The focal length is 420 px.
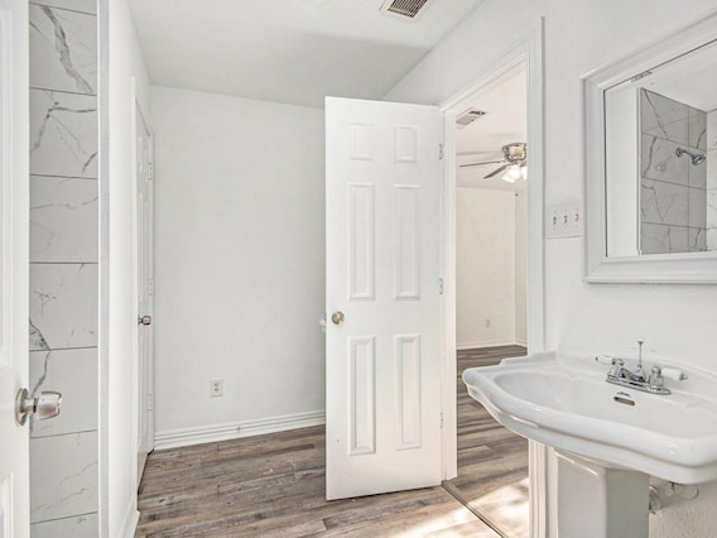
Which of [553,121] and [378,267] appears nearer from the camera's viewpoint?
[553,121]

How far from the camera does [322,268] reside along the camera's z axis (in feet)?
10.6

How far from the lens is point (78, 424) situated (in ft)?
4.68

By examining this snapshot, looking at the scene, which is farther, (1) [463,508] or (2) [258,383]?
(2) [258,383]

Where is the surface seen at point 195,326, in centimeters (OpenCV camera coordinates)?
(-114, 40, 289)

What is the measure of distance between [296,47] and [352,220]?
1.07 meters

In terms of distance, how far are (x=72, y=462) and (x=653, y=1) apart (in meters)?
2.36

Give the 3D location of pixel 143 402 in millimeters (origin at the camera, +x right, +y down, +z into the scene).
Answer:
(-1249, 773, 2403)

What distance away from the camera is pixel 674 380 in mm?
1149

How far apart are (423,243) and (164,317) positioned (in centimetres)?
182

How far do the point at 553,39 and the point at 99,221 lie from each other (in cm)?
180

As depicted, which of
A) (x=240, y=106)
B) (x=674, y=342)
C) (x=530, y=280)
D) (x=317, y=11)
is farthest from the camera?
(x=240, y=106)

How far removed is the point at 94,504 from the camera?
56.6 inches

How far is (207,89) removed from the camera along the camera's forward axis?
112 inches

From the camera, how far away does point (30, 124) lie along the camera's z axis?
4.53 ft

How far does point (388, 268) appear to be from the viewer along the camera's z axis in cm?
223

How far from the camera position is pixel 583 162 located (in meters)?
1.45

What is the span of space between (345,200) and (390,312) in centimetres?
64

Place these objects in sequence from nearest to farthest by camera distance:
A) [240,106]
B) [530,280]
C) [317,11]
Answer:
[530,280] < [317,11] < [240,106]

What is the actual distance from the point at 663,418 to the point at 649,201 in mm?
640

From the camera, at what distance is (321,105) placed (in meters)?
3.16

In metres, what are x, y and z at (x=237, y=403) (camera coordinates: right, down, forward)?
(-0.87, 0.97, 2.99)

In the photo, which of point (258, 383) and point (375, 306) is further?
point (258, 383)
